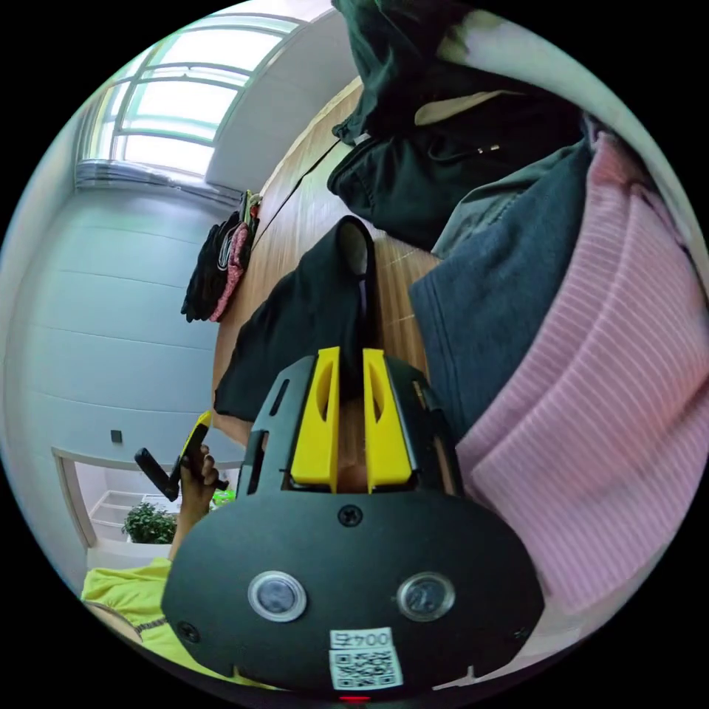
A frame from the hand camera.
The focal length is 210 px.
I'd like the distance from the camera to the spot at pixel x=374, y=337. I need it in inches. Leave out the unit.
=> 8
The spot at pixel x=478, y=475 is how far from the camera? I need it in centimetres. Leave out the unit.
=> 9
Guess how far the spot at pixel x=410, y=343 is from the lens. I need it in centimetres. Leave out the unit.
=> 17
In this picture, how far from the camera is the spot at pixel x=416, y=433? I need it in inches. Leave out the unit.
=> 3
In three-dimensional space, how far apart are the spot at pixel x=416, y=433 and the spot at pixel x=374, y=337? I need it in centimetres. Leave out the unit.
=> 14
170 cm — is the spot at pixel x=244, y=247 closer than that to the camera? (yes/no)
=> Yes.
